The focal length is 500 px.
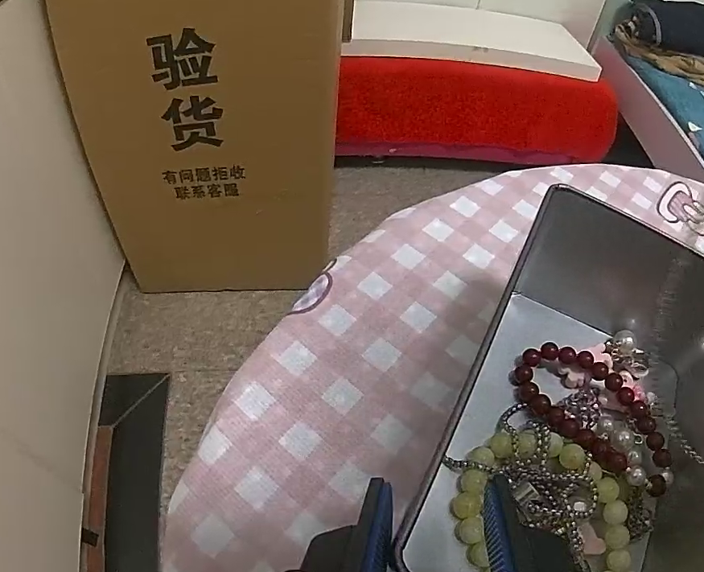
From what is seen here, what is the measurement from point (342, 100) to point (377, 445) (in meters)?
1.10

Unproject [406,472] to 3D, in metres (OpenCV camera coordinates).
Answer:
(0.019, 0.067, 0.170)

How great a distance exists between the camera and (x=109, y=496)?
0.82m

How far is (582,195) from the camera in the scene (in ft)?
0.54

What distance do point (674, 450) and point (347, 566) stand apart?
0.518 ft

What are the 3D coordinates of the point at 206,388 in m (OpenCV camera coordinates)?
(-0.301, 0.196, 0.971)

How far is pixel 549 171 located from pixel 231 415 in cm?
22.6

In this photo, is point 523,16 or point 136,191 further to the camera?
point 523,16

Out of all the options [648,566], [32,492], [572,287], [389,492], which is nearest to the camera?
[389,492]

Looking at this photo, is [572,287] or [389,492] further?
[572,287]

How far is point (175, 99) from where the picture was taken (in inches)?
28.80

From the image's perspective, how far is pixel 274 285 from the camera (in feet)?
3.65

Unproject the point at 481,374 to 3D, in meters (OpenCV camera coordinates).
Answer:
(0.052, 0.035, 0.194)

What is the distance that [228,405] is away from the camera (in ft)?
0.61

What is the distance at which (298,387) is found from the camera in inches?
7.51

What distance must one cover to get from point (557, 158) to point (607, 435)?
129.9cm

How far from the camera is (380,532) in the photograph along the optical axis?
9.5cm

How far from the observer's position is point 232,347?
1.03 meters

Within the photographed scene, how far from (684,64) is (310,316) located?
1387 mm

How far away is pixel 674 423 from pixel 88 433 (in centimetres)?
95.7

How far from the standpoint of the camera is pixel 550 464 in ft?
0.53

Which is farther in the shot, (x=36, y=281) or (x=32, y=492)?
(x=36, y=281)

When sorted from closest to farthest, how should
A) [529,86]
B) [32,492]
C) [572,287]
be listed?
[572,287] < [32,492] < [529,86]
